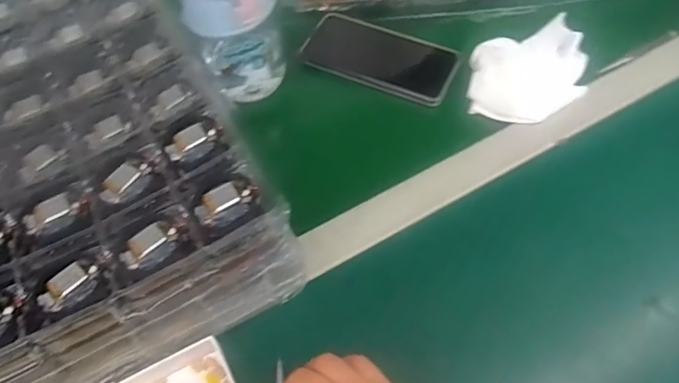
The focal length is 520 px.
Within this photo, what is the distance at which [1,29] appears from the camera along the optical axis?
511mm

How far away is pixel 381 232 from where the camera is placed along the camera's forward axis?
1.491 feet

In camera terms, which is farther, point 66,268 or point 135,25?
point 135,25

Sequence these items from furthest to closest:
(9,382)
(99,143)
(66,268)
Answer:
(99,143)
(66,268)
(9,382)

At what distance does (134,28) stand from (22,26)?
120 mm

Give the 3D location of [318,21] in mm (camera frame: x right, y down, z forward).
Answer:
(-24, -195, 593)

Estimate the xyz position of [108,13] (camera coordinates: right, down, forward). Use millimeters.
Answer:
(-230, -177, 516)

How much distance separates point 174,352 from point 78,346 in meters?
0.066

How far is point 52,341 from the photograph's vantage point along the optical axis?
326 millimetres

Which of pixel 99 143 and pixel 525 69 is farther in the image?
pixel 525 69

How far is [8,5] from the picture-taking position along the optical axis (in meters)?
0.530

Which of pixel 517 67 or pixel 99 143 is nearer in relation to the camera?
pixel 99 143

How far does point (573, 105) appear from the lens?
516 mm

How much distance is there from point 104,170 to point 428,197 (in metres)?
0.273

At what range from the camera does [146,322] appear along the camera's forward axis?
0.349 metres

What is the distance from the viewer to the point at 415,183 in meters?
0.474

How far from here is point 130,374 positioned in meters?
0.369

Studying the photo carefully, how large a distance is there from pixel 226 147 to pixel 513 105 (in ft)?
0.961

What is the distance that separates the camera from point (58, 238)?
1.231 ft

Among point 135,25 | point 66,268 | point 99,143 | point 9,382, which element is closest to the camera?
point 9,382

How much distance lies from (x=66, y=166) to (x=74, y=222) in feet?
0.207

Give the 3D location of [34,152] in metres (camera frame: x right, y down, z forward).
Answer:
(-0.257, -0.033, 0.438)
